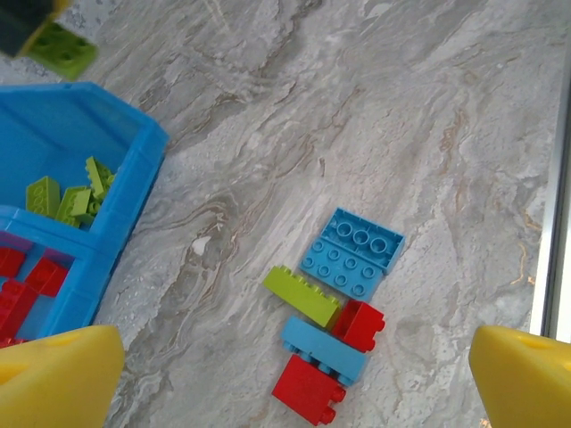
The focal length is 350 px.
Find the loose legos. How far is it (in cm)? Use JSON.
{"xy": [332, 304], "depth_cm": 26.6}
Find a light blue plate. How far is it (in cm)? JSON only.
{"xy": [350, 252], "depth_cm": 29.1}
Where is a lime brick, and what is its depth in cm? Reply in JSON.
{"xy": [302, 297], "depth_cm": 27.5}
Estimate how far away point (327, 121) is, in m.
0.384
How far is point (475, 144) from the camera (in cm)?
32.3
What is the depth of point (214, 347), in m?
0.310
